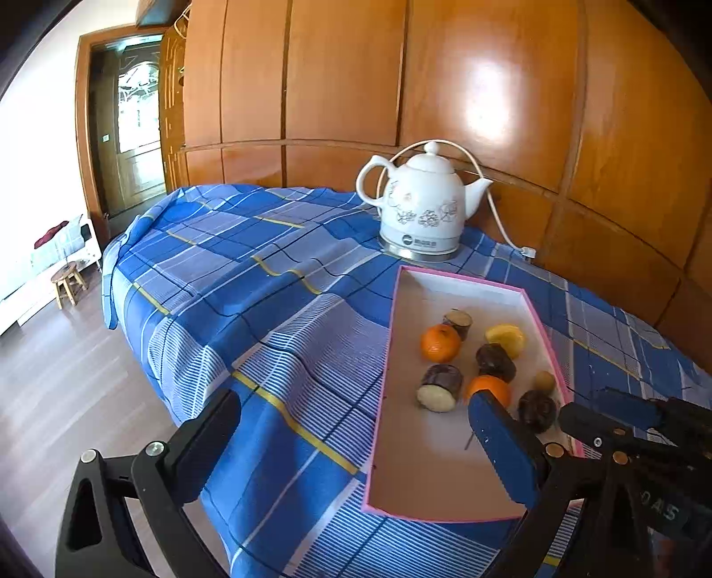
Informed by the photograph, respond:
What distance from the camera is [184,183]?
45.68 inches

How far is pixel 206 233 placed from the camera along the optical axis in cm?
52.5

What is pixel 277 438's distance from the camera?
0.196m

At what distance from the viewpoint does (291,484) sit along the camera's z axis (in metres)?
0.179

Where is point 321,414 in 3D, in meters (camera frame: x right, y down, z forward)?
(-0.028, 0.089, 0.222)

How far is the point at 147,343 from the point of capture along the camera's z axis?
294 mm

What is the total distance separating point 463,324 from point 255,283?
0.276m

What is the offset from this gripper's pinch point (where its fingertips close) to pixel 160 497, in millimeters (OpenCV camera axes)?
(-49, 13, -87)

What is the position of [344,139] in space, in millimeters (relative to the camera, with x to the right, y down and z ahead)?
(-26, -450, 618)

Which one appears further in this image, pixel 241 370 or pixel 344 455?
pixel 241 370

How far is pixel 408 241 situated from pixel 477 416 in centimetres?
37.8

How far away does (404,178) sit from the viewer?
0.404m

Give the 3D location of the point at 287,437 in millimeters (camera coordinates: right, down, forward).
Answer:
(-54, 104, 201)

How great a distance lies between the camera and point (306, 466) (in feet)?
0.623

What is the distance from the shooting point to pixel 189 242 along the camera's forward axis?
489mm

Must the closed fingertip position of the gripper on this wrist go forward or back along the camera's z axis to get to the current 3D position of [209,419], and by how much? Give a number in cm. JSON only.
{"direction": "back", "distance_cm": 4.9}

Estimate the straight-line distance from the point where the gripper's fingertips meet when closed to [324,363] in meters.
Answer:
0.137

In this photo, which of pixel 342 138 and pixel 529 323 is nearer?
pixel 529 323

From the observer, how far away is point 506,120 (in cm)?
39.0

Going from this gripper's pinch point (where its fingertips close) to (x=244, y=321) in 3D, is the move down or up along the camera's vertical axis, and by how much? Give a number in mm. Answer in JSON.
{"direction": "up", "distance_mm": 22}

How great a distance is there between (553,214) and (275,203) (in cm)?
67.8

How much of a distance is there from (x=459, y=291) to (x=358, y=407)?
0.751 feet

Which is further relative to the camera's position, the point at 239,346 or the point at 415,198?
the point at 415,198

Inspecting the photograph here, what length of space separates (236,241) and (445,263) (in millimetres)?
391

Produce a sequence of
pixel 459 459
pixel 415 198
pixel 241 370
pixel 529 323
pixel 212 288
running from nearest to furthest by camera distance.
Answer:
pixel 459 459
pixel 241 370
pixel 529 323
pixel 212 288
pixel 415 198

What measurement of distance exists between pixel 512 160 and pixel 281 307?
0.528m

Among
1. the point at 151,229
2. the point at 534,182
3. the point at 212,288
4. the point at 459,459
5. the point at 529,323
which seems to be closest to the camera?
the point at 459,459
